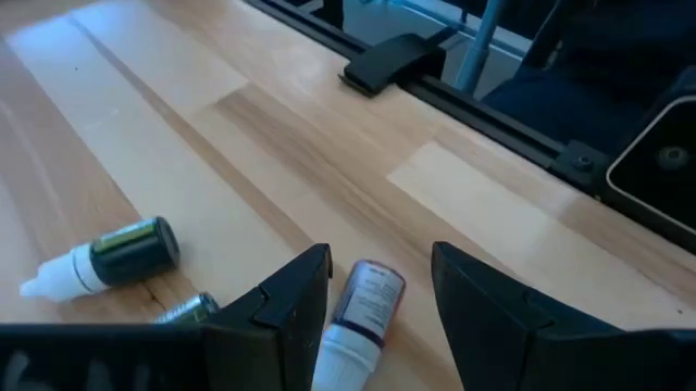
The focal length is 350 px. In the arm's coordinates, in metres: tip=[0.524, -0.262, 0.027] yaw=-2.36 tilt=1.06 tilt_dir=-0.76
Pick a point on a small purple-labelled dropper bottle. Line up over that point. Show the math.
Small purple-labelled dropper bottle: at (364, 310)
Going straight down, the gripper lands at: (382, 266)
Error right in the picture ~ -0.006 m
Error up in the picture ~ -0.014 m
Picture right, in the arm's axes = (cos(yaw), sin(yaw)) = (cos(-2.36), sin(-2.36)) = (-0.710, -0.704)
Picture up, in the arm's axes = (-sin(yaw), cos(yaw)) = (0.704, -0.710)
Move = error right * picture right + error up * picture up = -0.006 * (-0.710, -0.704) + (-0.014) * (0.704, -0.710) = (-0.006, 0.014) m
Goal = tip + move = (0.524, -0.262) + (-0.006, 0.014) = (0.518, -0.248) m
Distance to move = sqrt((-0.006)**2 + 0.014**2) = 0.015 m
Lined up to begin with (within 0.02 m)? 0.015 < 0.02, so yes
